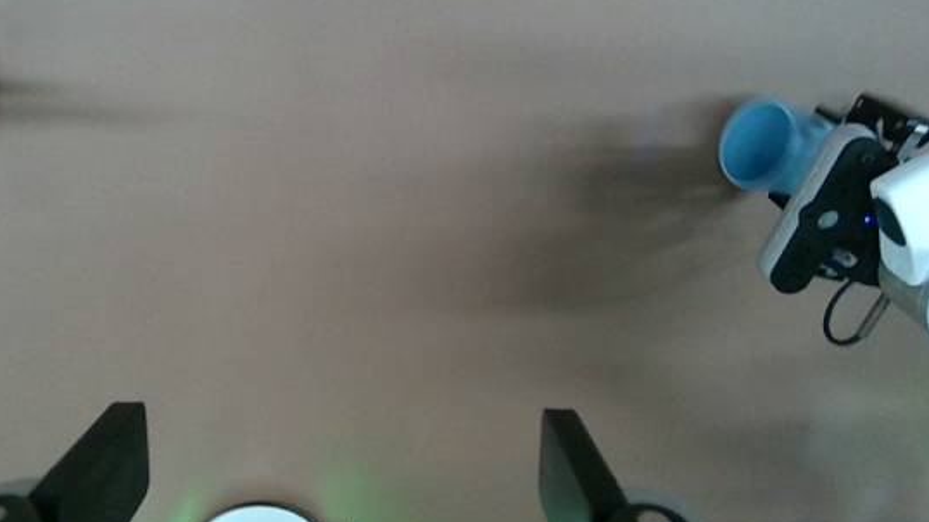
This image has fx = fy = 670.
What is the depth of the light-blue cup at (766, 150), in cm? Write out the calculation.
Actual size ≈ 8.0 cm
Opposite edges: (748, 189), (789, 106)
Size in pixels = √((789 − 748)² + (189 − 106)²) = 93 px
Distance = focal length × actual size ÷ size in pixels = 670 × 8.0 ÷ 93 = 57.6 cm
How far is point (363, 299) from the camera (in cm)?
64.2
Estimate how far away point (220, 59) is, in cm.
56.2
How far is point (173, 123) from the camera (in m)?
0.574
